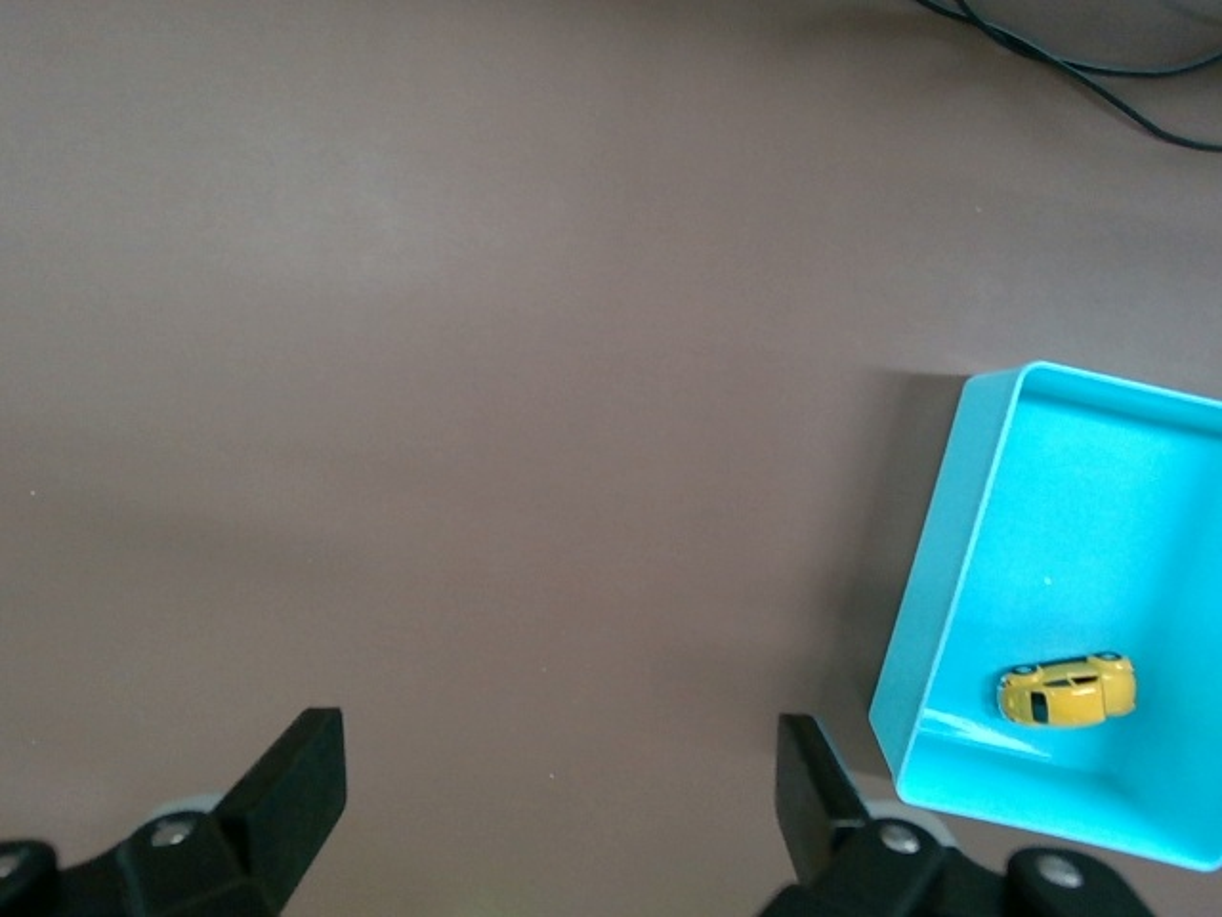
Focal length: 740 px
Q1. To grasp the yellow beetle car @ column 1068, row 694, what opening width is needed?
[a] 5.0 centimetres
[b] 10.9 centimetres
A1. [a] 5.0 centimetres

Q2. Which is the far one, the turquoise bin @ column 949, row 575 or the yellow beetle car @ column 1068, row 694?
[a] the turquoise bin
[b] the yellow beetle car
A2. [b] the yellow beetle car

